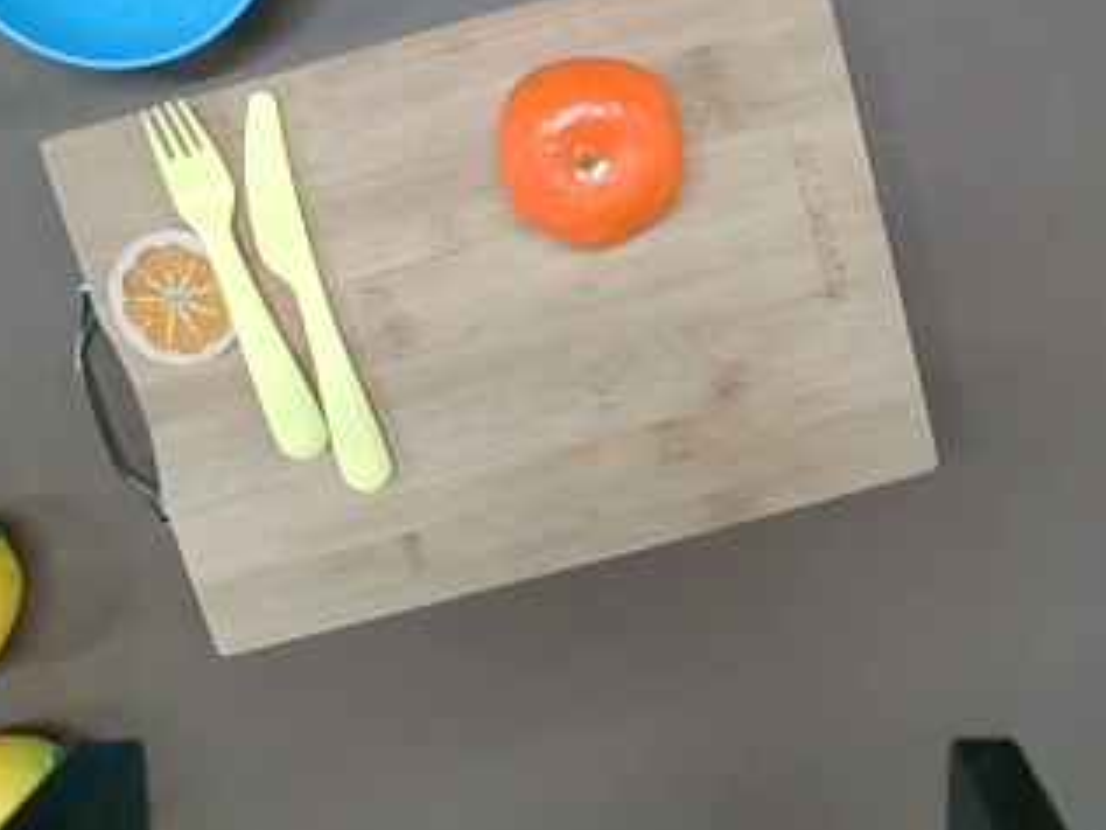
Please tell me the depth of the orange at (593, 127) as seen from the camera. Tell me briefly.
The camera is separated from the orange at (593, 127) by 50.4 cm.
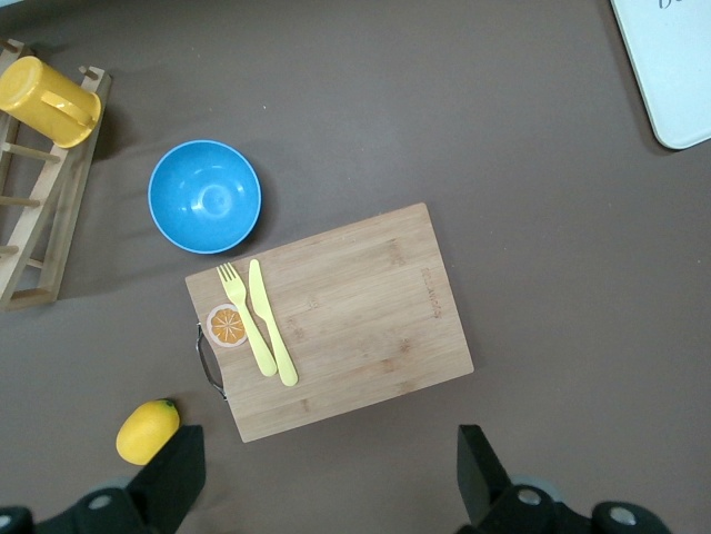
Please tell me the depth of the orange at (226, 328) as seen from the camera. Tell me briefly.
The camera is separated from the orange at (226, 328) by 55.8 cm.
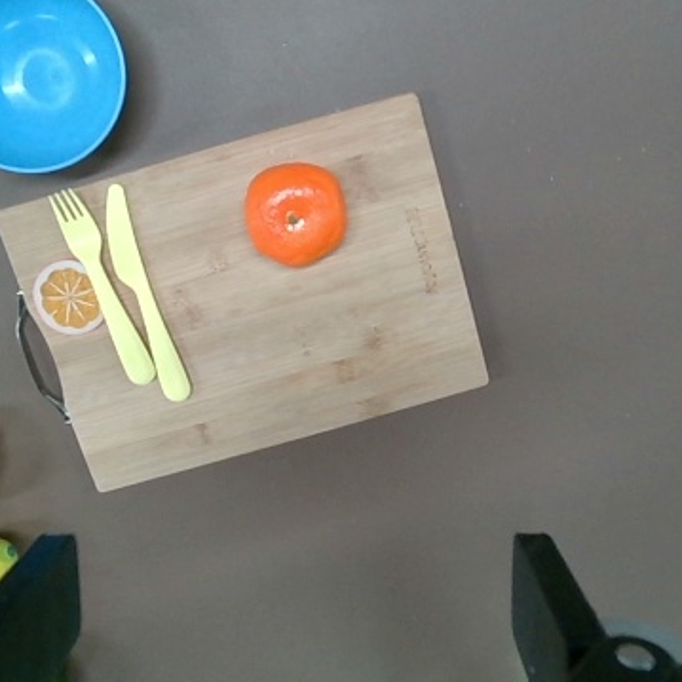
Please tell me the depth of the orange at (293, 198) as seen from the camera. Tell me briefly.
The camera is separated from the orange at (293, 198) by 50.0 cm.
